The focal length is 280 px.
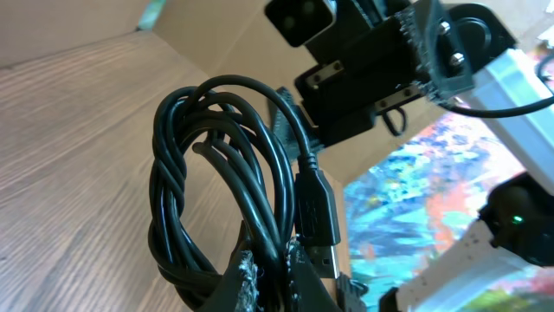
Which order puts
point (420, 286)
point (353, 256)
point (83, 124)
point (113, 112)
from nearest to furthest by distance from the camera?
point (420, 286) → point (83, 124) → point (113, 112) → point (353, 256)

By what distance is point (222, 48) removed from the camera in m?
0.820

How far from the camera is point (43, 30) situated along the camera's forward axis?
468 millimetres

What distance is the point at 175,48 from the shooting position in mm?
838

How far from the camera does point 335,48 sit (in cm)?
22.7

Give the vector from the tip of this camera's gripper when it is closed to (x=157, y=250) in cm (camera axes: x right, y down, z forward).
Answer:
(-4.9, 0.5, 2.0)

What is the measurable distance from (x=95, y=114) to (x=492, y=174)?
1.137 metres

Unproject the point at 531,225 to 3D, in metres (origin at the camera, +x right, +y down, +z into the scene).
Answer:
(0.288, 0.078, 0.315)

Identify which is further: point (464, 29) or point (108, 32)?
point (108, 32)

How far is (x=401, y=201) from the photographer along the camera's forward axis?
104.0cm

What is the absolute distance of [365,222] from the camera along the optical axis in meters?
1.119

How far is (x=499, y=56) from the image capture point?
25.6cm

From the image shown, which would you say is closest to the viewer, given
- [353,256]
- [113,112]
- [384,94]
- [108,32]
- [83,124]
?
[384,94]

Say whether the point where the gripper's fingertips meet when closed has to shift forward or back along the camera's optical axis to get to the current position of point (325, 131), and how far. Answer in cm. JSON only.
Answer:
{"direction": "forward", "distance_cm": 15.8}

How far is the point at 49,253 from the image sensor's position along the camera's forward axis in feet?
1.092

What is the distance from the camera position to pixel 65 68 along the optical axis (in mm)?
523

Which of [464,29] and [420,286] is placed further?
[420,286]

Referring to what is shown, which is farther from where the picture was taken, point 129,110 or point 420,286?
point 129,110

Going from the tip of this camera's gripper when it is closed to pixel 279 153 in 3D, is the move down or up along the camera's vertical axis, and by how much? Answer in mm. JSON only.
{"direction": "up", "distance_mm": 35}

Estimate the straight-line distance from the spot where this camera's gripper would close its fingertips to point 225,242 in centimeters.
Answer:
44.7

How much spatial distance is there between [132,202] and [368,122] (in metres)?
0.384

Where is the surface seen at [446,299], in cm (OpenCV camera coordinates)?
(24.0, 20.3, 39.6)

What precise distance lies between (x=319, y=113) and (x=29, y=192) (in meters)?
0.383

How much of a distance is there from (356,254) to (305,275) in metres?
1.267

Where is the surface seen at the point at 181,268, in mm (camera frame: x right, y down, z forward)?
(-39, 45, 112)

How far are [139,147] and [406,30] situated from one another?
489 millimetres

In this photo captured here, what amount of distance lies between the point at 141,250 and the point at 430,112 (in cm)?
82.4
